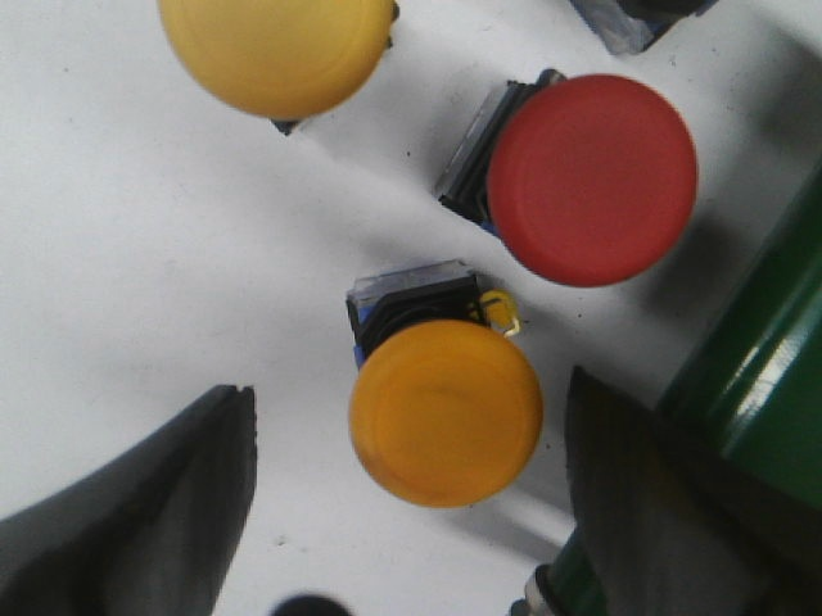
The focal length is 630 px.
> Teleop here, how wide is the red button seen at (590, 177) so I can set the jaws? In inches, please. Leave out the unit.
1.5
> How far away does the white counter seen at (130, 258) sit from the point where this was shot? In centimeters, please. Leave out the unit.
18.3
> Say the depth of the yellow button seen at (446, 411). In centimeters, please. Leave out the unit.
12.1
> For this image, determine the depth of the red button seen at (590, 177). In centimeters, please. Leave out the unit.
11.3
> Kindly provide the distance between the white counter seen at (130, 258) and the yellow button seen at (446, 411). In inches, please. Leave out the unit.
4.4
